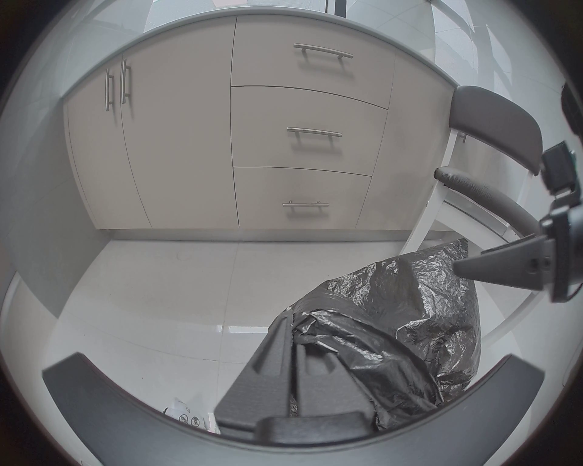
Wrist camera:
The point at column 282, row 244 closer than the point at column 383, row 120? Answer yes or no.
No.
distance from camera to the point at column 293, row 121, in cm? Roughly is fine. Don't use digits.
Thirty-seven centimetres.
Could you check which is nearer to the camera, the point at column 166, row 163 or the point at column 226, row 261?
The point at column 166, row 163.
At what distance from the camera does the point at column 313, row 184 appear, in cm? Roughly is fine. Don't use digits.
Forty-nine centimetres.
Estimate the distance from the camera to the point at column 186, row 321. Answer in cm. Roughly is fine. Don't use digits.
Thirty-seven centimetres.
